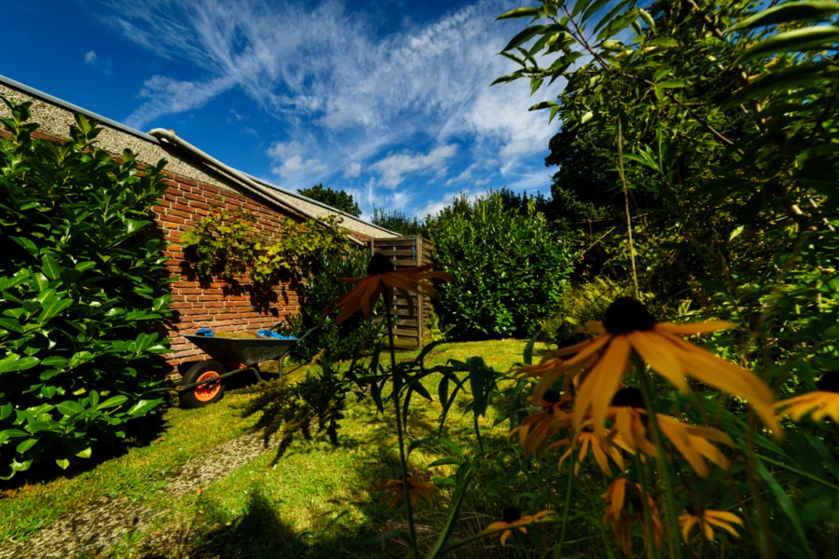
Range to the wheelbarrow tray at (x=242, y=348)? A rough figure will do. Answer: Around 10 ft.
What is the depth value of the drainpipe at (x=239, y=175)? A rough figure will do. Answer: Around 12 ft.
